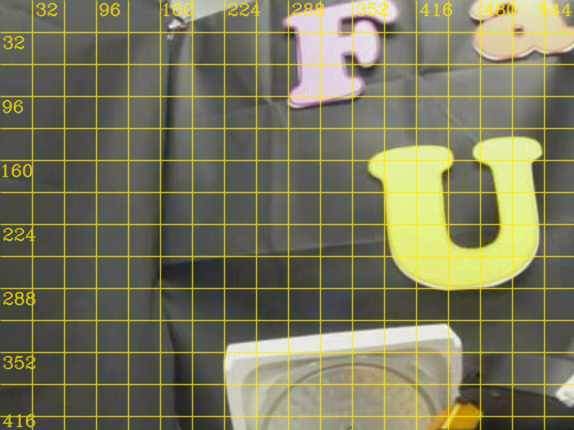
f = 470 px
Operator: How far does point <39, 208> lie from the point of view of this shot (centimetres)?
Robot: 82.1 cm.
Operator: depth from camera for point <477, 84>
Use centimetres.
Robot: 96.2 cm.
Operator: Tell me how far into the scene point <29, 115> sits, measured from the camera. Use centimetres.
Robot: 83.4 cm.
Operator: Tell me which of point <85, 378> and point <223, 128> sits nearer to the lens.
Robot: Point <85, 378>.
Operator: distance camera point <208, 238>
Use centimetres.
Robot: 106.6 cm.
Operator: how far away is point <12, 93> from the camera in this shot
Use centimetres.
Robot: 79.9 cm.
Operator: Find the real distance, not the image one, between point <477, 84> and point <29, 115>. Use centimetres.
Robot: 96.3 cm.
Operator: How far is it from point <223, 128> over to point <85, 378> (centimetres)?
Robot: 73.5 cm.
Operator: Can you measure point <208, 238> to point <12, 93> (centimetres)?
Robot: 58.5 cm.
